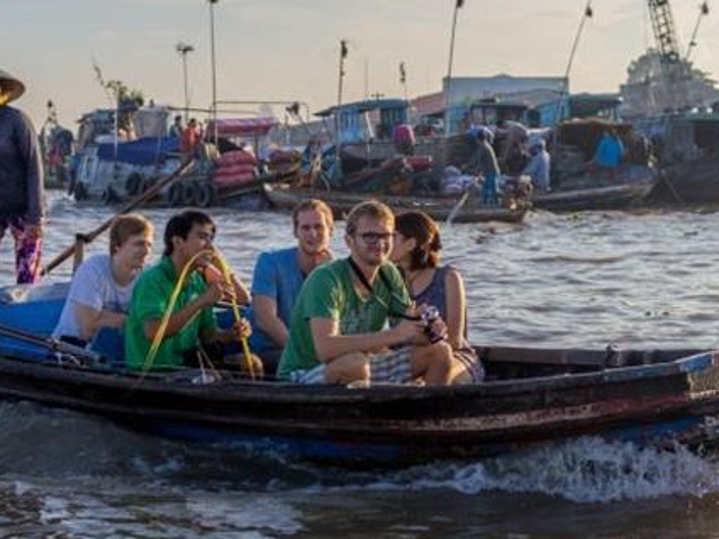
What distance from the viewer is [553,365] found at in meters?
7.43

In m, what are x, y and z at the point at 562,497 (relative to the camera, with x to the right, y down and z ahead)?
(0.93, 1.05, 6.54)

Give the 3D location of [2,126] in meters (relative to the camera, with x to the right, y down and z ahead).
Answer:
(-2.51, -1.01, 9.74)

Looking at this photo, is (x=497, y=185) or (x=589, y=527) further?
(x=497, y=185)

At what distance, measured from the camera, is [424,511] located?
637cm

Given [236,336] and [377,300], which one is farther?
[236,336]

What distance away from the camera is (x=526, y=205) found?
28020 millimetres

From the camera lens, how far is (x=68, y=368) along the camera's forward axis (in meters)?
7.70

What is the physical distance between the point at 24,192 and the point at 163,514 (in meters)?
4.13

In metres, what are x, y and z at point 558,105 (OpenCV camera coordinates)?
(6.04, -4.98, 42.99)

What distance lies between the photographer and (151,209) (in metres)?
36.0

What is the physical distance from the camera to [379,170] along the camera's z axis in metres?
33.1

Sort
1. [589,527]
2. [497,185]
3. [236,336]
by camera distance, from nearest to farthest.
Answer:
[589,527]
[236,336]
[497,185]

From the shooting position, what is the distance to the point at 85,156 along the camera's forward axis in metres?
39.5

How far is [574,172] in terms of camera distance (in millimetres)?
34677

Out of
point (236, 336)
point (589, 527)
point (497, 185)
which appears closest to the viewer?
point (589, 527)

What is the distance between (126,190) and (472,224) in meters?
12.7

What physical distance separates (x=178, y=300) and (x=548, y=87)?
194 ft

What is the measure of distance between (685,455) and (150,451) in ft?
8.96

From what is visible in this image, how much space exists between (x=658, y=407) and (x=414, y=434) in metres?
1.10

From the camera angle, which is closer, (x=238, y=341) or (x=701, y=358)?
(x=701, y=358)

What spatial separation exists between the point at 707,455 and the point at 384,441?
1.48 metres

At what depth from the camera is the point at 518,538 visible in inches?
237
